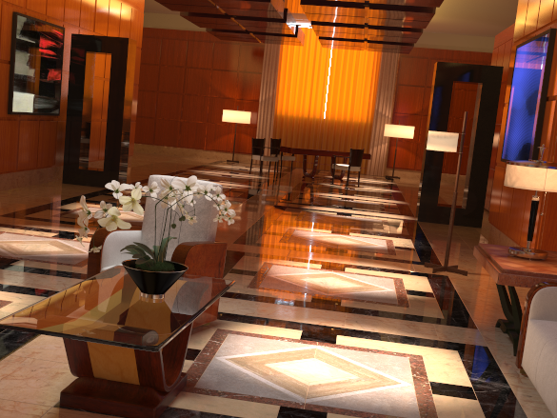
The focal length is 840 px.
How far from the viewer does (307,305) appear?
21.8 ft

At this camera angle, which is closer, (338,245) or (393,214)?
(338,245)

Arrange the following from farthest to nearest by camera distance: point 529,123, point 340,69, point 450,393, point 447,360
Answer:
point 340,69, point 529,123, point 447,360, point 450,393

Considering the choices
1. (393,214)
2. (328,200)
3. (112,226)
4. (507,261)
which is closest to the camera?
(112,226)

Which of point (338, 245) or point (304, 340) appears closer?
point (304, 340)

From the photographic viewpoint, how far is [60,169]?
1458cm

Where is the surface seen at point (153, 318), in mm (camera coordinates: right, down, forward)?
(-561, 493, 3756)

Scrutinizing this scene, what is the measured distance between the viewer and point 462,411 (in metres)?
4.48

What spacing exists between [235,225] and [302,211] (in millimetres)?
2559

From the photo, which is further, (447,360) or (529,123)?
(529,123)

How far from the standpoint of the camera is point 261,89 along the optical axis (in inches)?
985

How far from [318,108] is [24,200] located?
48.3ft

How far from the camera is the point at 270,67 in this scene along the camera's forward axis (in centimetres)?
2492

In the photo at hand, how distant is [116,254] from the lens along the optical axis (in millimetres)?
5572

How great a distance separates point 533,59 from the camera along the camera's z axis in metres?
9.73

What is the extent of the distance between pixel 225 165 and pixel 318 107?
3638 mm

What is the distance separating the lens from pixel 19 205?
10811 millimetres

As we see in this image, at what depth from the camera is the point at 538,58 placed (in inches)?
373

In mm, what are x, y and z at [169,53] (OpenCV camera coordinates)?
(-3298, -4666, 25348)

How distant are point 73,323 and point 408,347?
281 centimetres

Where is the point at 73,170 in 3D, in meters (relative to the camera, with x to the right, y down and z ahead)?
(-3.46, -0.65, 14.06)

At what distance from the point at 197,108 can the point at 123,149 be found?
1151 centimetres

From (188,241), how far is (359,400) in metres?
1.75
